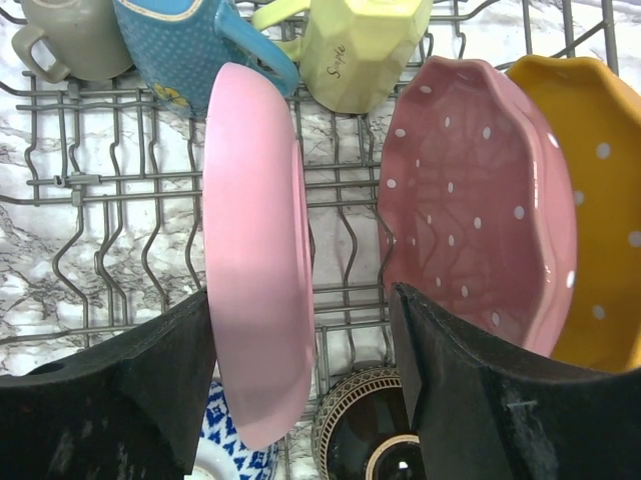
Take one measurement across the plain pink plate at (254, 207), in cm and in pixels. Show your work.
True size ≈ 16.6 cm
Edges: (247, 68), (268, 444)
Size in the image = √((268 - 247)² + (444 - 68)²) = 377 px
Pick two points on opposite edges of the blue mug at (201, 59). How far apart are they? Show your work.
True size ≈ 9.9 cm
Edges: (132, 59), (288, 59)
Size in the image = 288 - 132 = 156 px
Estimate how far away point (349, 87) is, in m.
0.277
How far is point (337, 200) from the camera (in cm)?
32.8
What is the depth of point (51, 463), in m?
0.061
